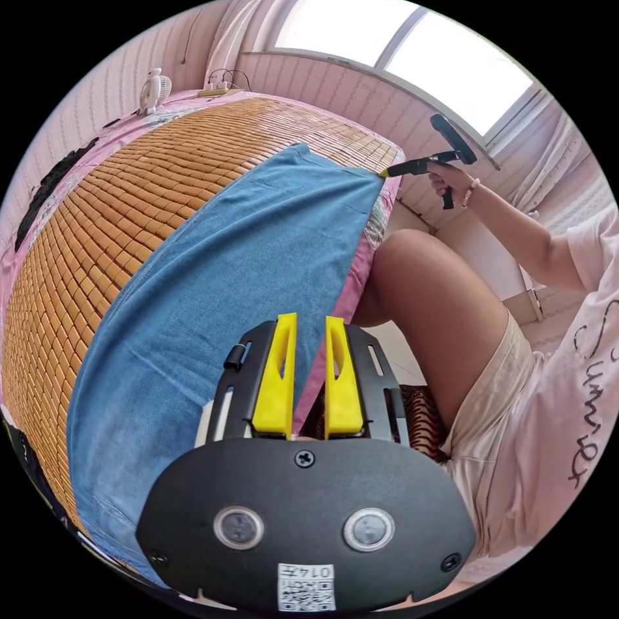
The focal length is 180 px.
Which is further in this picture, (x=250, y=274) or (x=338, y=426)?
(x=250, y=274)

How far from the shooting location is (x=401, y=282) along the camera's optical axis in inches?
11.45

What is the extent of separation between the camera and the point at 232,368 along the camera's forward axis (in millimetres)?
80

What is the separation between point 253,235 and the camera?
249 mm

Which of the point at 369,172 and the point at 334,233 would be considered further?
the point at 369,172

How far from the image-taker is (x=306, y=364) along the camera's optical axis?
20.6cm

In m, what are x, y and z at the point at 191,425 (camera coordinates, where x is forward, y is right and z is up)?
(0.150, -0.128, -0.123)

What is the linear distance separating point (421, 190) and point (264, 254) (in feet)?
5.542

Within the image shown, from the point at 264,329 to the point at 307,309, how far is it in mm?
128

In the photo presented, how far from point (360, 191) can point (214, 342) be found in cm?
41.5

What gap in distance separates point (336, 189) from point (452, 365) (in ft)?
1.286

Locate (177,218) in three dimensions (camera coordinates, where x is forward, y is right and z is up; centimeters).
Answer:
(23.7, -21.7, 15.1)

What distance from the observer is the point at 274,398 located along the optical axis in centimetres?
6.9

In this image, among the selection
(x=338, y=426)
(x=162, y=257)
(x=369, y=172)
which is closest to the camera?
(x=338, y=426)

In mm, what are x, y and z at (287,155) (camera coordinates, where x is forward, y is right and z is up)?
(348, -52, 365)

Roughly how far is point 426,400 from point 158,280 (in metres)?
0.454

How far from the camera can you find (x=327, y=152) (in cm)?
42.9

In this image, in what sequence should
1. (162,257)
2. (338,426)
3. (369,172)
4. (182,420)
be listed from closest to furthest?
(338,426), (182,420), (162,257), (369,172)

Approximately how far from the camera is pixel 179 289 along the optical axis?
0.197 meters

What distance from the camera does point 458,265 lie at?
0.771ft

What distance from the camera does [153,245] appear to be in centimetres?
21.2

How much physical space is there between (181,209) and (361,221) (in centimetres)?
32.5

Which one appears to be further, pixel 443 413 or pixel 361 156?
pixel 361 156
